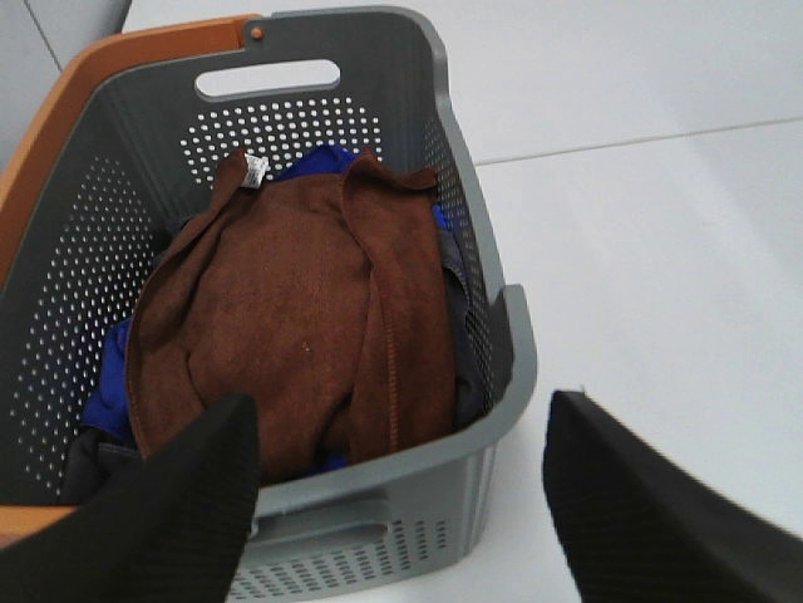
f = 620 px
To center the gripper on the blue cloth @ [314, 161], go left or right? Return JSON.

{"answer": "left"}

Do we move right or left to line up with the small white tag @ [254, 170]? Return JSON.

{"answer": "left"}

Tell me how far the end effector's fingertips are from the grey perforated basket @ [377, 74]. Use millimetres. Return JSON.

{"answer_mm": 425}

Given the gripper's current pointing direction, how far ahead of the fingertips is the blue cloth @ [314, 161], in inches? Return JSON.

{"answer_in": 17.3}

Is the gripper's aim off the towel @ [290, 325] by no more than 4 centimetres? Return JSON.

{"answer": false}

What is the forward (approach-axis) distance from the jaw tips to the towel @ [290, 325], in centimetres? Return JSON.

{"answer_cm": 21.3}

